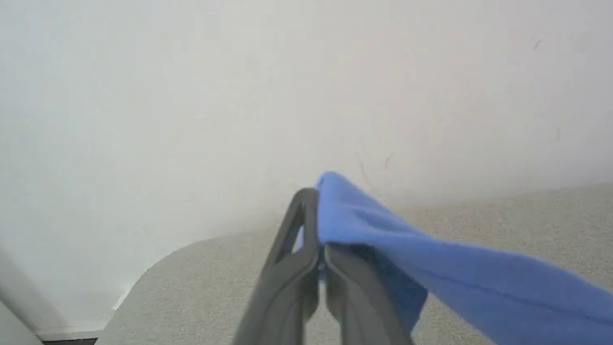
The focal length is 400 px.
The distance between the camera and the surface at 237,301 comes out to 0.404 m.
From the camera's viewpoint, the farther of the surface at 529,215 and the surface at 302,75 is the surface at 302,75.
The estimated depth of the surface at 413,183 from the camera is 0.584 m.
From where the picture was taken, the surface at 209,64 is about 0.528 m away.
